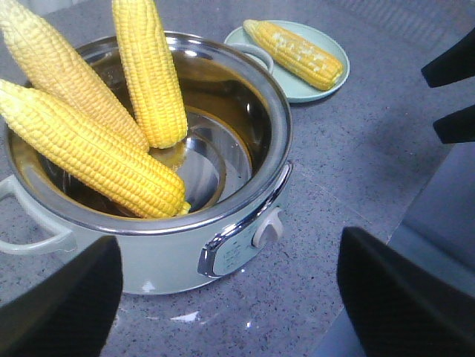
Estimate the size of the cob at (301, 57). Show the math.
Physical span ≈ 18.0 cm
Edges: (243, 24), (337, 78)
Span in pixels = sqrt((337 - 243)^2 + (78 - 24)^2) = 108 px
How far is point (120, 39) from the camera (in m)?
0.351
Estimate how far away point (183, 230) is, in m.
0.256
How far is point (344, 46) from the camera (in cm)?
66.7
